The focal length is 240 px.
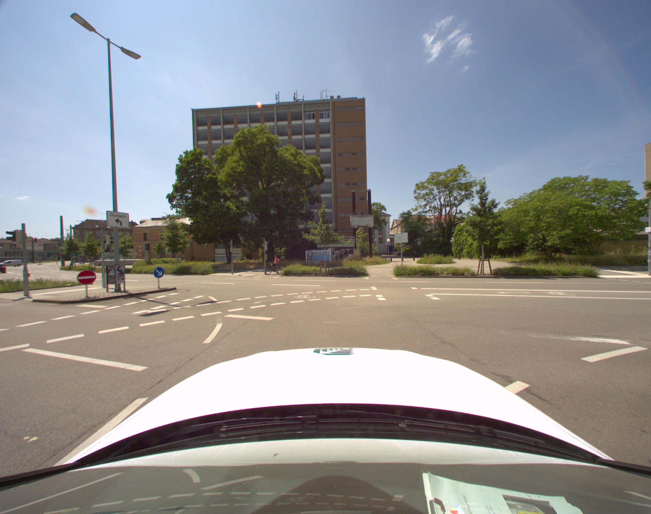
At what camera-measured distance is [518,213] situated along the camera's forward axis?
22963mm

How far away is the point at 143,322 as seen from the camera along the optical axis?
6.20 metres

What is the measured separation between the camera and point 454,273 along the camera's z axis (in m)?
17.8

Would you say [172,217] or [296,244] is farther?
[296,244]

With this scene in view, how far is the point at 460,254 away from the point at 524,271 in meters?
23.6

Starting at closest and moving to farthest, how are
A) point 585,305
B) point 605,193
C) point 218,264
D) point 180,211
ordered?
point 585,305, point 605,193, point 180,211, point 218,264

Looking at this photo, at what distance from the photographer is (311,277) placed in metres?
19.7

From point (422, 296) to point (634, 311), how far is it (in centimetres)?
538

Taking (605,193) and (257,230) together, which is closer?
(605,193)

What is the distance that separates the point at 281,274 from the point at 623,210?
1060 inches

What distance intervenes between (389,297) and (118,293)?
12245mm

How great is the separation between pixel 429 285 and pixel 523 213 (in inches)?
649

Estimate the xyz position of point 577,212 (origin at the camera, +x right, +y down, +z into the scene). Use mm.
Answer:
(18967, -3290, 18700)

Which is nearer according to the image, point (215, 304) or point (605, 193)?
point (215, 304)

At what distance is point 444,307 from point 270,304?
553 cm

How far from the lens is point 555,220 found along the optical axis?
830 inches

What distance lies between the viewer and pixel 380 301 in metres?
8.44

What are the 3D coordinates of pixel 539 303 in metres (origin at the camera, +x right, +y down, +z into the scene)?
(6.59, 1.49, 7.67)

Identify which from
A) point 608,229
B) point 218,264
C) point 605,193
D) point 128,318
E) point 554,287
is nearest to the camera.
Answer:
point 128,318

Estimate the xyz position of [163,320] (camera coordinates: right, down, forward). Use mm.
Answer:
(-4390, 1681, 6434)

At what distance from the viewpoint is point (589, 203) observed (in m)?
18.7

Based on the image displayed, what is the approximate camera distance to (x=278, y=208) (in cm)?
3559

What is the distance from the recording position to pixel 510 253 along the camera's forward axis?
1256 inches
